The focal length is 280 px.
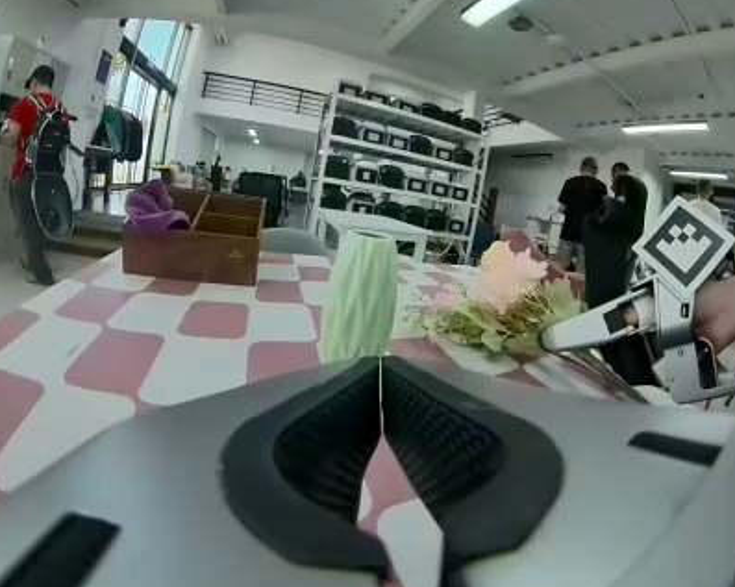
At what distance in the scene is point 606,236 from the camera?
1.127 meters

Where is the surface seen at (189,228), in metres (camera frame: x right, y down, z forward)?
(-0.243, -0.078, 0.339)

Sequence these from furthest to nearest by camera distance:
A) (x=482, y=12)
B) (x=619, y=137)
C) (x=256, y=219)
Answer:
(x=619, y=137) → (x=482, y=12) → (x=256, y=219)

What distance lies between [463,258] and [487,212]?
2618mm

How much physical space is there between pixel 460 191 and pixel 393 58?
1860 mm

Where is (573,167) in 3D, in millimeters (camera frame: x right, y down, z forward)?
(3852, -2146, 4074)

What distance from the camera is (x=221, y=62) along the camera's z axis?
3852 millimetres

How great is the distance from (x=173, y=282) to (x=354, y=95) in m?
2.779

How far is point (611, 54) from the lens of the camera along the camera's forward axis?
1.565 metres

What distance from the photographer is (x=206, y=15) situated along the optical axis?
176.6 cm

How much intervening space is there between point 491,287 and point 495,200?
19.105 feet

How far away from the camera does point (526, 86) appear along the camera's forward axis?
2.692 metres

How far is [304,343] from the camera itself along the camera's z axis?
28.2cm

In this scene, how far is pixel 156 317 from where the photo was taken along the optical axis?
257mm

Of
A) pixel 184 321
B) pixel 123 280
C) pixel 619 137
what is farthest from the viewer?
pixel 619 137

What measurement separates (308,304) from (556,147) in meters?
5.949

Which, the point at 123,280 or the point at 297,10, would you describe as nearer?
the point at 123,280

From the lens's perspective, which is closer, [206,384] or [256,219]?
[206,384]

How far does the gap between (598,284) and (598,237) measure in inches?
9.47

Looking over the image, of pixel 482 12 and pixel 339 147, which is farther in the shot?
pixel 339 147

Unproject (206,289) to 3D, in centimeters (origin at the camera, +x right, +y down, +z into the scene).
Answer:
(-20.9, 0.2, 34.2)

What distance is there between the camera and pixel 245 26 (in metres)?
2.016

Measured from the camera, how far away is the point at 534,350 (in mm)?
321
